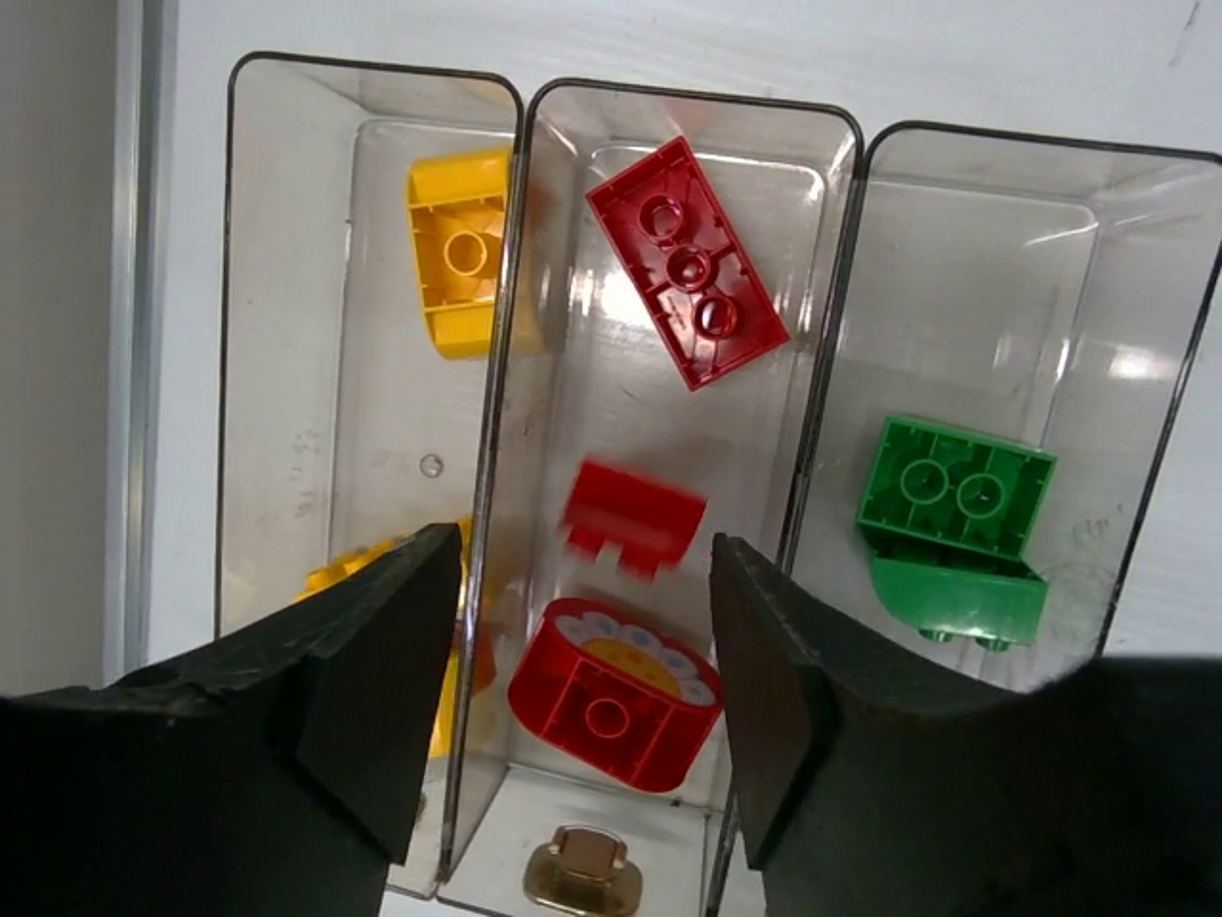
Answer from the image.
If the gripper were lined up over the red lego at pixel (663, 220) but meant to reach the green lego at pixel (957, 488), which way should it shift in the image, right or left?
right
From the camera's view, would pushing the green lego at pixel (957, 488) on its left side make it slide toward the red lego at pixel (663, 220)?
no
